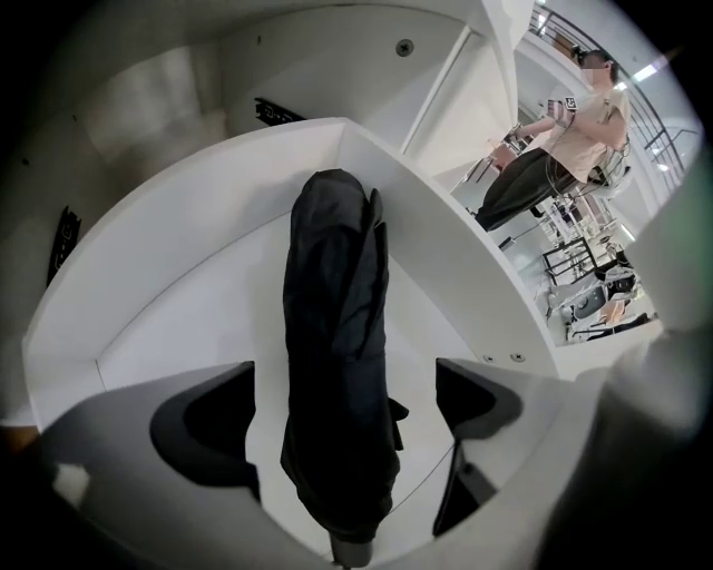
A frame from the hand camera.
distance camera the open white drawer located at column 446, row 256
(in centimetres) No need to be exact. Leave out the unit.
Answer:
12
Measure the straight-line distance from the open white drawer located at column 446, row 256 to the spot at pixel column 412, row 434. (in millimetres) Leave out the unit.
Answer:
150
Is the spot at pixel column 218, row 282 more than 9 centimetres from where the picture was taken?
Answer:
Yes.
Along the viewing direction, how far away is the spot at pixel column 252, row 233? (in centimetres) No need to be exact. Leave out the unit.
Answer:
14
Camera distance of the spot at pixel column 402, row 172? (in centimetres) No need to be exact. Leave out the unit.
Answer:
10
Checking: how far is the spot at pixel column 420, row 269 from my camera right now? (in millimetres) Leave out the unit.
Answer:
145
